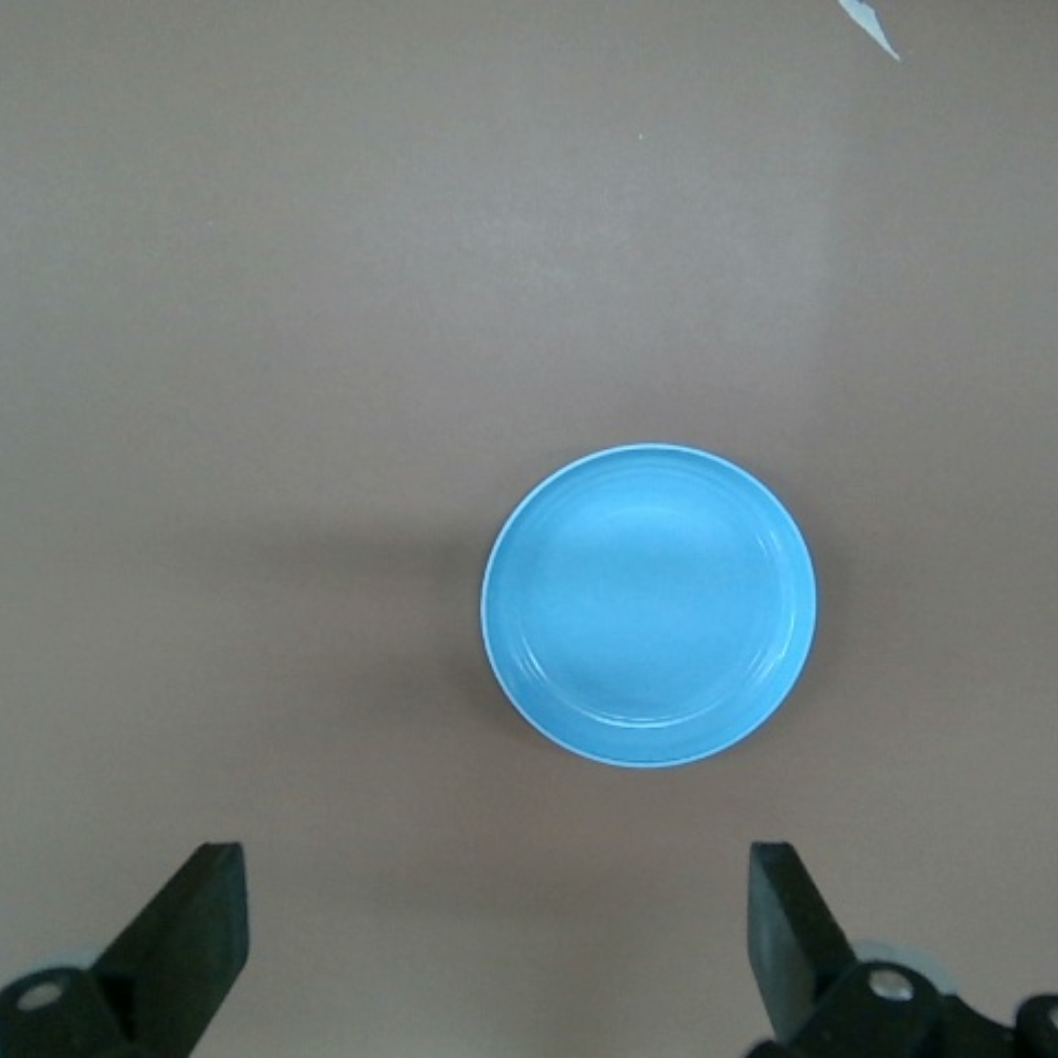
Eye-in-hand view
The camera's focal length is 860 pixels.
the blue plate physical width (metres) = 0.197
